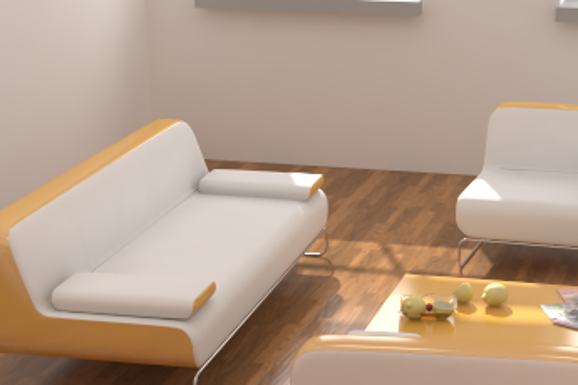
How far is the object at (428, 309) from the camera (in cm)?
590.6
